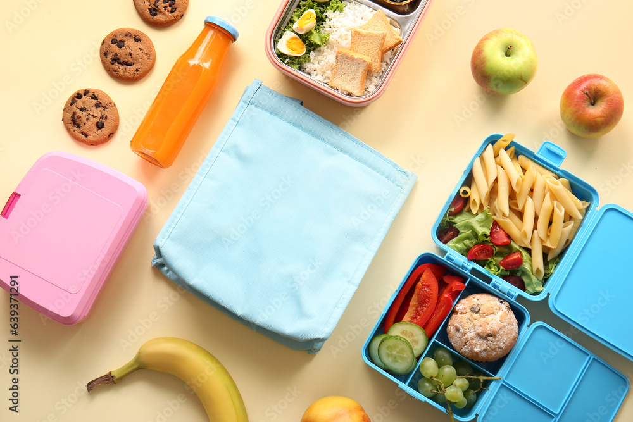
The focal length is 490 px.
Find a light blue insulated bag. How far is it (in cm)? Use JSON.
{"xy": [281, 221], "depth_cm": 54.9}
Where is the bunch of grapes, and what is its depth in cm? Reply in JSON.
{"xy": [449, 381], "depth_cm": 52.3}
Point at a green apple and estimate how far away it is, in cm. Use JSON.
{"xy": [504, 61], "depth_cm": 54.4}
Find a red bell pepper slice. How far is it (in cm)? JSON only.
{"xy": [406, 290], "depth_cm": 55.1}
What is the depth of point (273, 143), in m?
0.557
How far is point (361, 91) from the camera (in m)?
0.536
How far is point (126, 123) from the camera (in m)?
0.595
